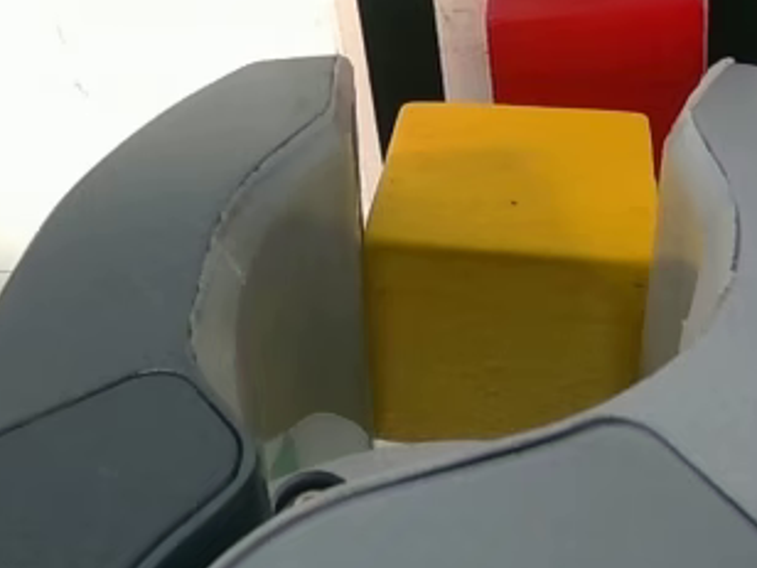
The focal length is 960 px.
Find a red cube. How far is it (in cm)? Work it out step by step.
Position in the image: (591, 18)
Edges: (490, 51), (704, 51)
Size in pixels = 704 - 490 = 214 px
Physical size ≈ 4.0 cm
Distance = focal length · physical size / size in pixels = 960 · 4.0 / 214 = 17.9 cm
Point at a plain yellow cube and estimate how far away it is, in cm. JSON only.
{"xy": [482, 311], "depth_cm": 12.0}
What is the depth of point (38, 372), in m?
0.077
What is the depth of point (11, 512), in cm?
6.6
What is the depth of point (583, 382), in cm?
12.1
